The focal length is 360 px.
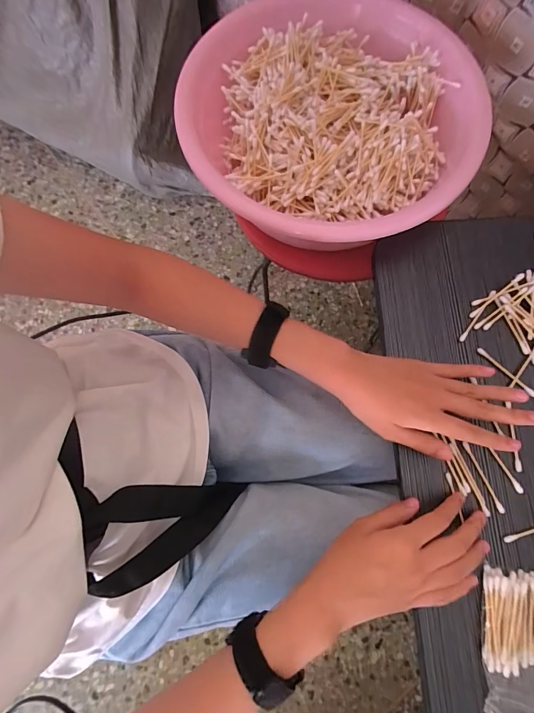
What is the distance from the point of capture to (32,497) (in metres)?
0.279

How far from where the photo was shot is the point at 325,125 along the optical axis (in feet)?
1.312

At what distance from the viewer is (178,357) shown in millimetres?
430

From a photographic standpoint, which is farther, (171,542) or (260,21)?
(260,21)

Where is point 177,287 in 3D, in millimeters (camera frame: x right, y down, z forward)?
(-75, -60, 313)

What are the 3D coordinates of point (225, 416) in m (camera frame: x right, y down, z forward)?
(-0.046, 0.068, 0.409)

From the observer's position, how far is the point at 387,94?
42.5 cm

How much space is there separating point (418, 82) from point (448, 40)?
5.6cm

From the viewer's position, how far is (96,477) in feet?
1.092

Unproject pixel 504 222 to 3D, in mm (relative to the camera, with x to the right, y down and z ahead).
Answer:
(272, -153, 394)

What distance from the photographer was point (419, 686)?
0.674 meters

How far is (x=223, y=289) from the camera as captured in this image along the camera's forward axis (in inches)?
12.85

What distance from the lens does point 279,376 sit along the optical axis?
1.399 feet

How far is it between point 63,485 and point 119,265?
0.185 metres

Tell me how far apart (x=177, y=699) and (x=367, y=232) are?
429 mm

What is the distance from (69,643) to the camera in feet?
1.084

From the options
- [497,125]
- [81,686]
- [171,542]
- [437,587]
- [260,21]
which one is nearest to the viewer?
[437,587]

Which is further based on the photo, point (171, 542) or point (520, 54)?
point (520, 54)

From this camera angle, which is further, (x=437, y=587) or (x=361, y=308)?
(x=361, y=308)

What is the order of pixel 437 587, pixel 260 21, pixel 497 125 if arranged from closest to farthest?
pixel 437 587, pixel 260 21, pixel 497 125

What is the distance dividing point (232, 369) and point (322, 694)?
72.1 centimetres

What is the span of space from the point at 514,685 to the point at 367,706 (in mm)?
583

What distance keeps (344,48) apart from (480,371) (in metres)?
0.420
